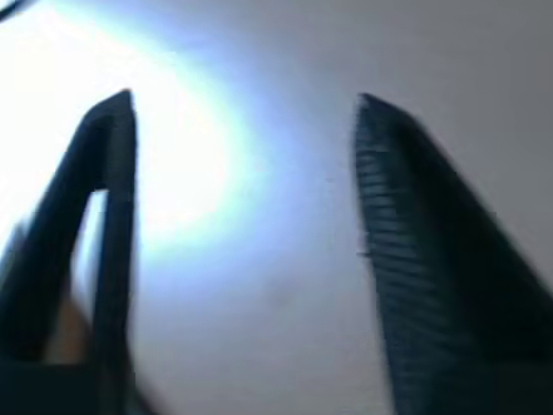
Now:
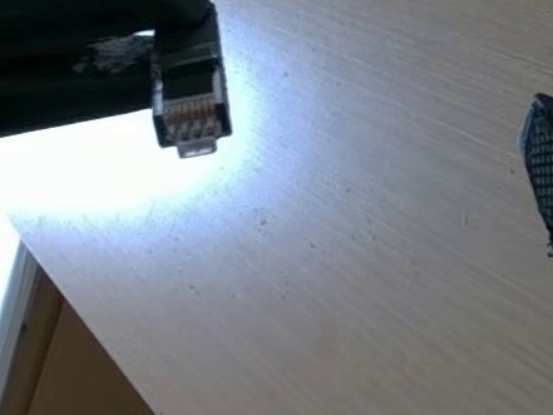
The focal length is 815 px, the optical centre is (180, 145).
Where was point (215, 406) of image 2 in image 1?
[177, 351]
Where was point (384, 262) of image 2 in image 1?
[334, 224]
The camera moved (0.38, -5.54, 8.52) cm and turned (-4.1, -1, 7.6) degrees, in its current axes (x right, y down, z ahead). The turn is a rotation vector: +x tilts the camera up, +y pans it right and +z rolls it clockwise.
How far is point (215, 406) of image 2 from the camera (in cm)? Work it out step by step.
Same point in image 1: (177, 351)
Lens distortion: small
Without the rotation = (177, 351) rotated by (4.1, 1, -7.6) degrees = (214, 288)
Shift in y = 288 − 406 = -118 px
Pixels from centre = 288 − 145 = 143 px
Depth = (focal length × move down − pixels from centre × move ahead) / shift = (815 × (-5.54) − 143 × 8.52) / (-118) = (-4515.1 − 1218.36) / (-118) = -5733.46 / (-118) = 48.6 cm
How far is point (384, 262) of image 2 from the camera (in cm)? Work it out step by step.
Same point in image 1: (334, 224)
Lens distortion: small
Without the rotation = (334, 224) rotated by (4.1, 1, -7.6) degrees = (353, 144)
Shift in y = 144 − 262 = -118 px
Pixels from centre = 144 − 145 = -1 px
Depth = (focal length × move down − pixels from centre × move ahead) / shift = (815 × (-5.54) − (-1) × 8.52) / (-118) = (-4515.1 − (-8.52)) / (-118) = -4506.58 / (-118) = 38.2 cm
